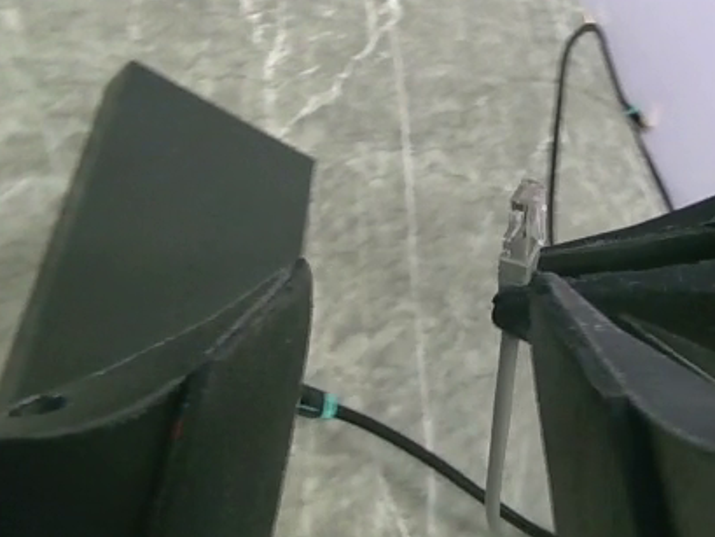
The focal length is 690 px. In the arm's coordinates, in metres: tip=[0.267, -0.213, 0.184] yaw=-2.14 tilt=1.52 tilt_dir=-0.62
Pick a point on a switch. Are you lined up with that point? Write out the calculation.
Switch: pixel (170, 198)
Spot straight below the gripper: (82, 435)
Error right in the picture ≈ -0.005 m, ignoring height (the point only appears right of the landing spot because of the viewpoint)
Error up in the picture ≈ 0.089 m
Picture right, in the arm's axes = (cos(yaw), sin(yaw)) = (cos(-2.14), sin(-2.14)) = (-0.539, -0.842)
Picture up, in the arm's axes = (-sin(yaw), cos(yaw)) = (0.842, -0.539)
Move = error right × picture right + error up × picture up = -0.005 × (-0.539, -0.842) + 0.089 × (0.842, -0.539) = (0.078, -0.044) m
Goal = tip + move = (0.267, -0.213) + (0.078, -0.044) = (0.345, -0.257) m
Length of the move = √(0.078² + (-0.044)²) = 0.090 m
Lined up (within 0.02 m)? 0.090 ≥ 0.02, so no
